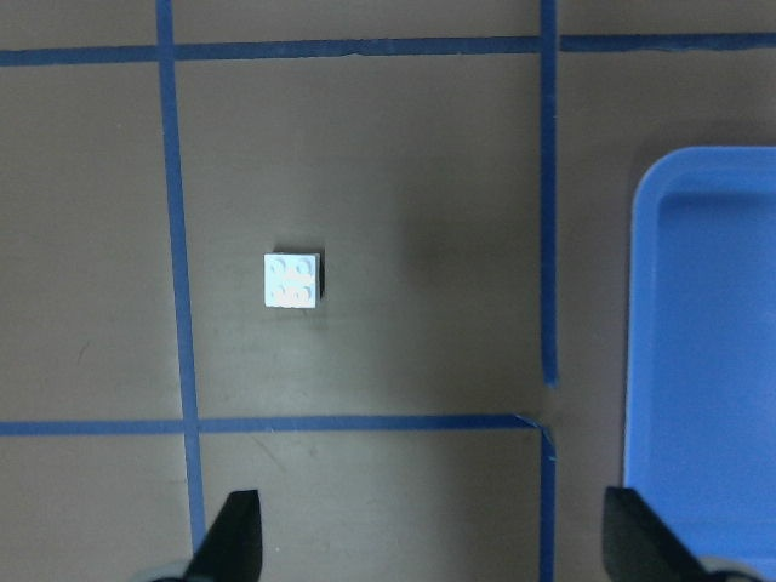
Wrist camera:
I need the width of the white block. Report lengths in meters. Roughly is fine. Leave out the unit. 0.03
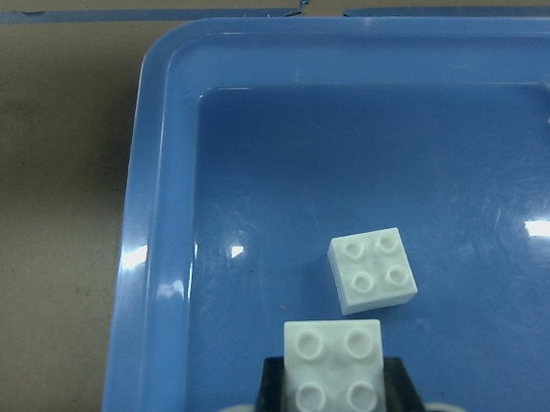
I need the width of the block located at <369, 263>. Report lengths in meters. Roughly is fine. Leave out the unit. 0.03
